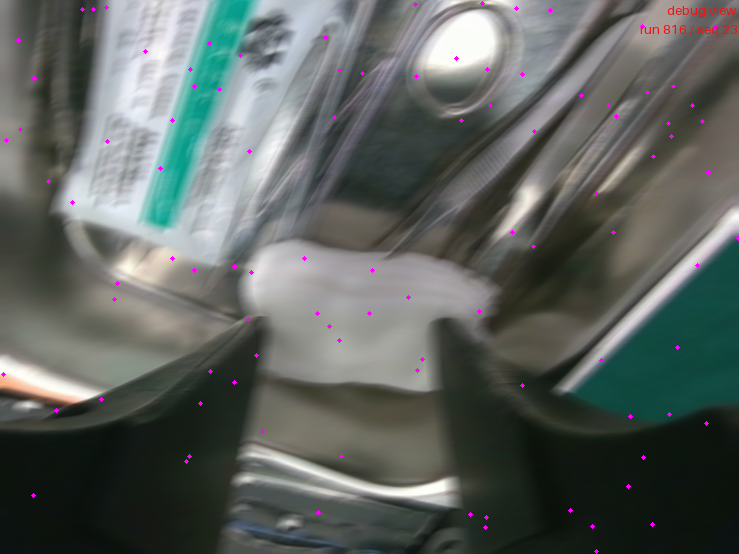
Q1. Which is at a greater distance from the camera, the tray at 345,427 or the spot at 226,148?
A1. The tray at 345,427

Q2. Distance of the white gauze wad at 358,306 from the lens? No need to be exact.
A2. 5 inches

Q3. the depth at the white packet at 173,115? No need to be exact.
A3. 5 inches

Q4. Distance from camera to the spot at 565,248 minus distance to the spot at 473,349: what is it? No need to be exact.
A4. 1 inch

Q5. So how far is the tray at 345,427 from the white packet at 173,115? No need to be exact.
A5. 4 inches

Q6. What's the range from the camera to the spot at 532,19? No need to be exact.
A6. 4 inches

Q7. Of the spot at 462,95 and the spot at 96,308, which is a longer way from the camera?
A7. The spot at 96,308

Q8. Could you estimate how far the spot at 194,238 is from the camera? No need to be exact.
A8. 6 inches

